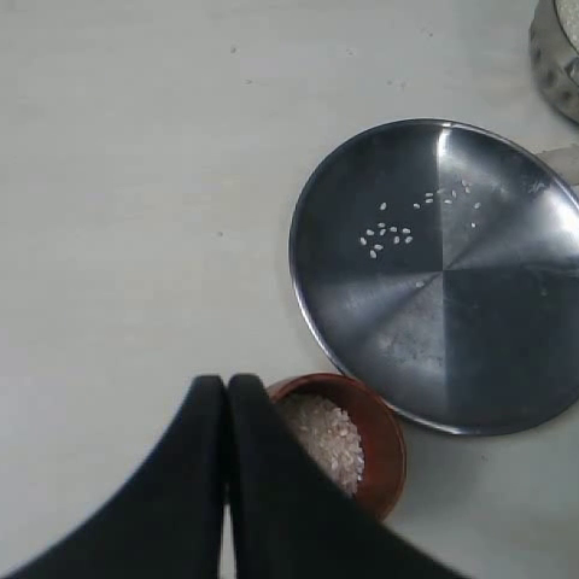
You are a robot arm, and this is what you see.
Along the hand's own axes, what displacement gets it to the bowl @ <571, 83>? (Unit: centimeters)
Using the gripper's own axes, the move from the fingertips to the bowl @ <571, 83> is 22.4 cm to the right, 4.4 cm up and 30.0 cm forward.
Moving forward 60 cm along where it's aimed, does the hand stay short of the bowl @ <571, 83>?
no
